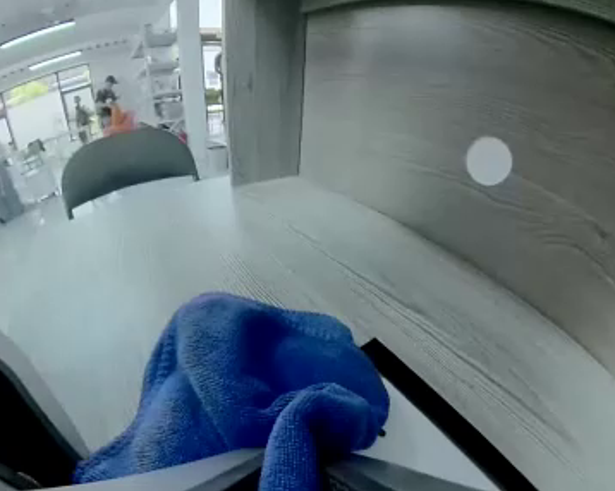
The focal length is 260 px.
Is it more than 2.9 in from the camera to the cloth near (x=246, y=376)?
yes

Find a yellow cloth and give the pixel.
yellow cloth not visible

What is the distance between the camera and point (x=371, y=349)?
6.7 in

